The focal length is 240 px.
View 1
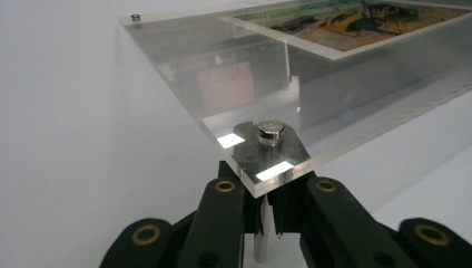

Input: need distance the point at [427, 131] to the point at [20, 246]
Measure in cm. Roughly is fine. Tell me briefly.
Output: Best guess: 25 centimetres.
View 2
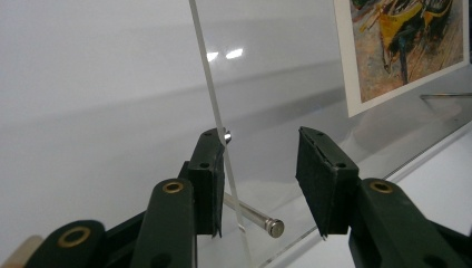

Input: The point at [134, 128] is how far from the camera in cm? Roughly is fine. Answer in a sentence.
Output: It's roughly 18 centimetres from the lens.
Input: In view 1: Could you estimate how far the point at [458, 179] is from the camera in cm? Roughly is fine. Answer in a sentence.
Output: The point at [458, 179] sits about 15 centimetres away.
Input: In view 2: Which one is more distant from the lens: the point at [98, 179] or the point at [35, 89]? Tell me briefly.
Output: The point at [35, 89].
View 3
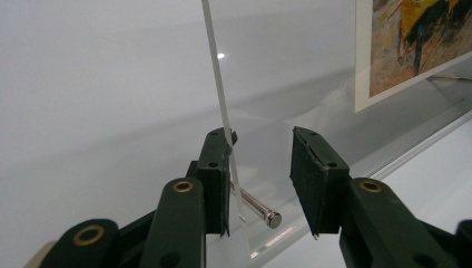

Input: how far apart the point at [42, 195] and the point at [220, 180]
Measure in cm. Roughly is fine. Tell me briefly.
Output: 12 centimetres
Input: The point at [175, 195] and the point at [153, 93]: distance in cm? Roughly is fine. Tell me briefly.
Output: Straight line: 15 centimetres.
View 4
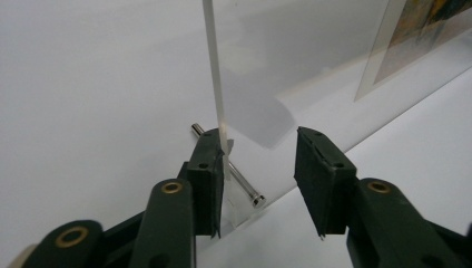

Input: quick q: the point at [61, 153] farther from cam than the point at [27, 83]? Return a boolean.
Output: False
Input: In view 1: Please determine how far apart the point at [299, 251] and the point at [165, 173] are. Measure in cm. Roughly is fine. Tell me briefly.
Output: Somewhere around 8 centimetres.
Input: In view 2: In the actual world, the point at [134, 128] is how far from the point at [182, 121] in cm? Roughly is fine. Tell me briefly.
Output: Around 4 centimetres, point to point.
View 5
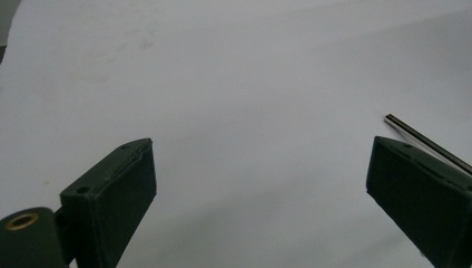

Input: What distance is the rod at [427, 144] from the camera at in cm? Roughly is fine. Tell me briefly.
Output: Somewhere near 16 centimetres.
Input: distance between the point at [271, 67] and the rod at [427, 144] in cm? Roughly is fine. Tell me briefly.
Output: Approximately 13 centimetres.
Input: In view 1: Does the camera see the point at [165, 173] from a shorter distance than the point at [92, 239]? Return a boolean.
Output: False
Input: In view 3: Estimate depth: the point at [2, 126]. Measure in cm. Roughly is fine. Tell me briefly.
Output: 16 centimetres.
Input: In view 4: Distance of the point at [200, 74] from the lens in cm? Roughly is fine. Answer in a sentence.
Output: Its depth is about 20 centimetres.
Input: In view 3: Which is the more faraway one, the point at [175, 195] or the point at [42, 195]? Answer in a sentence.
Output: The more distant is the point at [42, 195].
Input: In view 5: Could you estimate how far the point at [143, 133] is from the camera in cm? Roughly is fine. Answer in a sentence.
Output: Its depth is about 17 centimetres.
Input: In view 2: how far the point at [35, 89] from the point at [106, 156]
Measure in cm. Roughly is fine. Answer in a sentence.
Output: The distance is about 8 centimetres.
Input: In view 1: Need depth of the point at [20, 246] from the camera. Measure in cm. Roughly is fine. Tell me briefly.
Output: Depth: 11 centimetres.
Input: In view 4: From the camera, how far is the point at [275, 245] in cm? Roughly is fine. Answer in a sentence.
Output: It's 13 centimetres away.
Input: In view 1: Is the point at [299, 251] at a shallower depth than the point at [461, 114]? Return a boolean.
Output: True
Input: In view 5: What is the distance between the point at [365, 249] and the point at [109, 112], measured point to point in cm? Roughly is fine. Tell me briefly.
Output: Best guess: 18 centimetres.
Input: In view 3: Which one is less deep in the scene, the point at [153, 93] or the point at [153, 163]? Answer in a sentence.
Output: The point at [153, 163] is closer.
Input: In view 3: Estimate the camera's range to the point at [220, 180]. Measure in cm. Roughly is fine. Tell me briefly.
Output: Looks like 8 centimetres.
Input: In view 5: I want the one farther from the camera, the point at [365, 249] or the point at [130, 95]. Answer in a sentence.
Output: That's the point at [130, 95].
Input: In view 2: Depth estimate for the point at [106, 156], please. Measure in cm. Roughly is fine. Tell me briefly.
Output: 16 centimetres, roughly.
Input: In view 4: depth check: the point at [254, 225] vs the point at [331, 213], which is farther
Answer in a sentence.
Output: The point at [254, 225], it's more distant.
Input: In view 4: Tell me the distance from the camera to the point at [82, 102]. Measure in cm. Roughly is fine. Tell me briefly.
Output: Around 17 centimetres.
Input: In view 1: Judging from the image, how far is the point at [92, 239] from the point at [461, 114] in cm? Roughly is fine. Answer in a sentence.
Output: It comes to 27 centimetres.
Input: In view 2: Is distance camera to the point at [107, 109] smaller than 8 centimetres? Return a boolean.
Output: False
